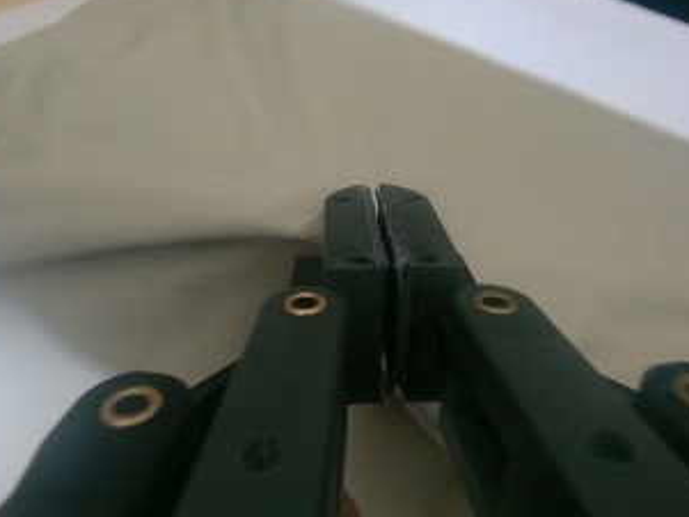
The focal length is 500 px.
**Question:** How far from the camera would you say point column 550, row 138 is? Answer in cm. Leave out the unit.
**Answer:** 25.5

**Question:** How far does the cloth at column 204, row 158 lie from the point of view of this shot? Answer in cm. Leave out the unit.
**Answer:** 22.0

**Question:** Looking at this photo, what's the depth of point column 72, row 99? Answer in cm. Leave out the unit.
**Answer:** 23.6

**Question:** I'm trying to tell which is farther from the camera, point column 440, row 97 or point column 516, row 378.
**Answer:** point column 440, row 97

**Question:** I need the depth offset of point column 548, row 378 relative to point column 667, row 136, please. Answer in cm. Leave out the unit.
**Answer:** -20.6

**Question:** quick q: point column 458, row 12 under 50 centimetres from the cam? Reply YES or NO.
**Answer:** YES

